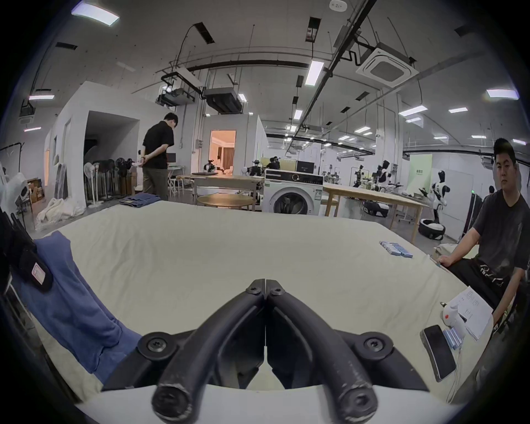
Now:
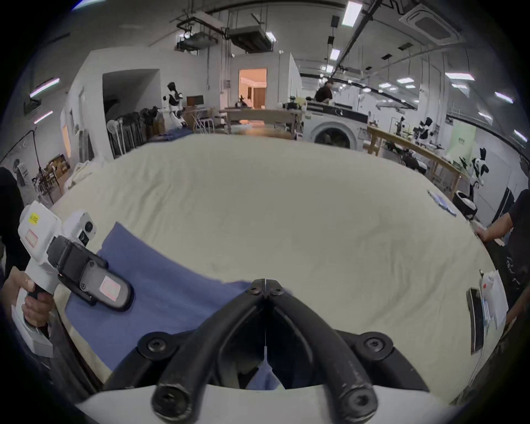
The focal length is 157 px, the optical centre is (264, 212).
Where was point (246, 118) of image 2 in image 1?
[212, 184]
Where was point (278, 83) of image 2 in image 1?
[245, 144]
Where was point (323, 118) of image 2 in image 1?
[281, 185]
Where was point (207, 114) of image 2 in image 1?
[178, 173]
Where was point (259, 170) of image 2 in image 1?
[212, 251]
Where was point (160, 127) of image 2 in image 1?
[132, 180]
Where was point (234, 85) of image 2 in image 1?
[205, 146]
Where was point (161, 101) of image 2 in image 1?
[136, 154]
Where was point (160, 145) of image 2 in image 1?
[130, 211]
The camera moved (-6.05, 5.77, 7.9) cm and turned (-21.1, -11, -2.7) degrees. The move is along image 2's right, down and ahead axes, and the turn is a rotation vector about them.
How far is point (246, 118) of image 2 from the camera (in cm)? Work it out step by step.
Match in image 1: (212, 184)
Lens distortion: too large to triangulate
Estimated depth ≈ 142.1 cm
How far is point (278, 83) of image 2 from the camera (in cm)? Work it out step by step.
Match in image 1: (245, 144)
Lens distortion: too large to triangulate
Estimated depth ≈ 453.9 cm
